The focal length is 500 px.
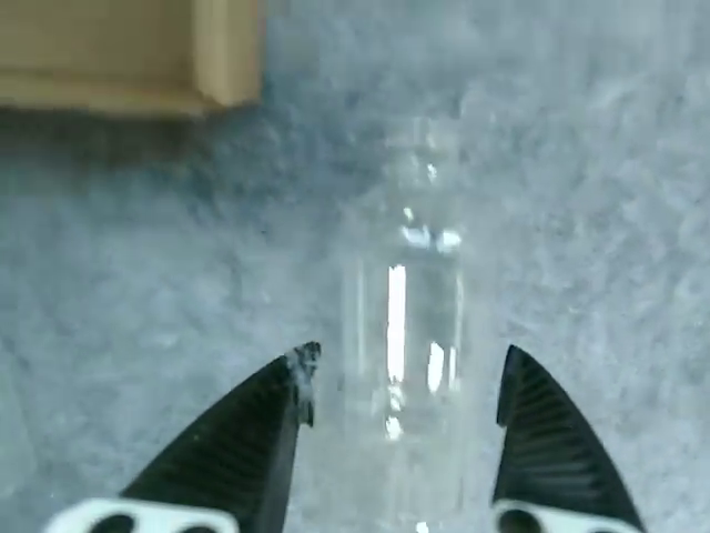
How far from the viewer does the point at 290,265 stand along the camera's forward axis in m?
0.159

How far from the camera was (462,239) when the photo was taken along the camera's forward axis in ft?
0.507

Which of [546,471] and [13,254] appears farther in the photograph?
[13,254]

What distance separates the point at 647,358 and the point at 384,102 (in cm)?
12.0

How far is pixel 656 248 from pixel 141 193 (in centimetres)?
15.8

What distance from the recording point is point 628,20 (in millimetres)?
133

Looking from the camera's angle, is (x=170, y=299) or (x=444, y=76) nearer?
(x=444, y=76)

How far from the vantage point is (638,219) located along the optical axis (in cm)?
15.1

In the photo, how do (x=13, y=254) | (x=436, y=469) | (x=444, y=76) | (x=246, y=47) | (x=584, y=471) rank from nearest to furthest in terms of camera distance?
(x=584, y=471) → (x=246, y=47) → (x=444, y=76) → (x=13, y=254) → (x=436, y=469)

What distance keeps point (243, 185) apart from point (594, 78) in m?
0.104

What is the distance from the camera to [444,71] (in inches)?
5.44

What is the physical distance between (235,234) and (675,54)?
13.5cm

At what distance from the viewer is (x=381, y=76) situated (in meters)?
0.139

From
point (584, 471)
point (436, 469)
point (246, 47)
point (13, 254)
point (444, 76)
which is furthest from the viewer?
point (436, 469)

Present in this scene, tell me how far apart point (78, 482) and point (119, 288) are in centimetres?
8.4

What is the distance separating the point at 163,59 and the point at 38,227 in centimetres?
6.7

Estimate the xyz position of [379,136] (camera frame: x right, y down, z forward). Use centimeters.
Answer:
(0.4, -3.8, 14.4)

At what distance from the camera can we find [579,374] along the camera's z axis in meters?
0.170

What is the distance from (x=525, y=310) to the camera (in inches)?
6.39

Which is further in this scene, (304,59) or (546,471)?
(304,59)

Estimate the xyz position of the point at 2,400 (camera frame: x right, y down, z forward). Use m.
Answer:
(-0.130, 0.048, 0.178)

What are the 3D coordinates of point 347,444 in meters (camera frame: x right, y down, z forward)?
(-0.007, 0.065, 0.182)

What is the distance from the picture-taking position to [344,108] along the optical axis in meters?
0.142
